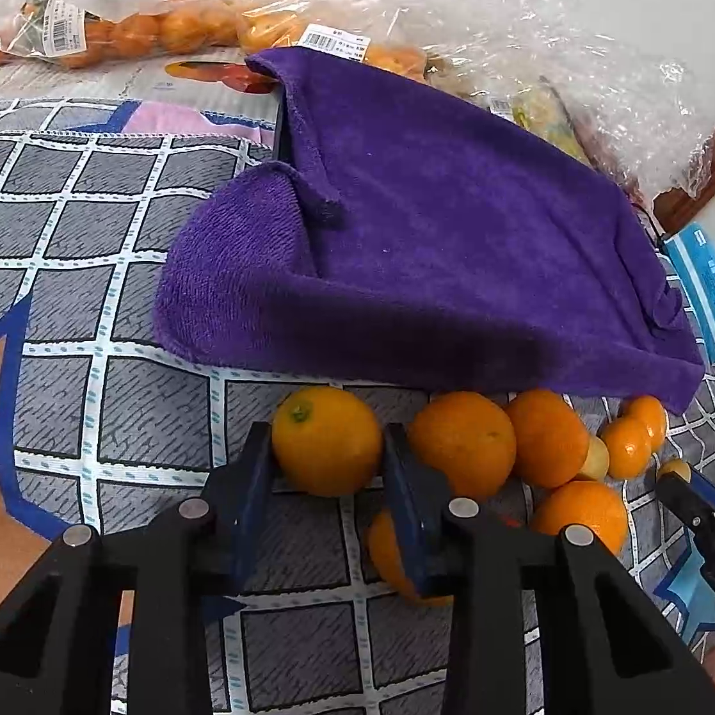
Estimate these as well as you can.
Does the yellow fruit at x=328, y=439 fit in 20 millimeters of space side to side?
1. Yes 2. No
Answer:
2.
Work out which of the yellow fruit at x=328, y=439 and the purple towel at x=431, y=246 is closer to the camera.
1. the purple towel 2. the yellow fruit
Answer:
2.
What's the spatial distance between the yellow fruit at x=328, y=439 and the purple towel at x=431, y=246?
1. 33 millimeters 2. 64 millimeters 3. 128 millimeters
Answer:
3.
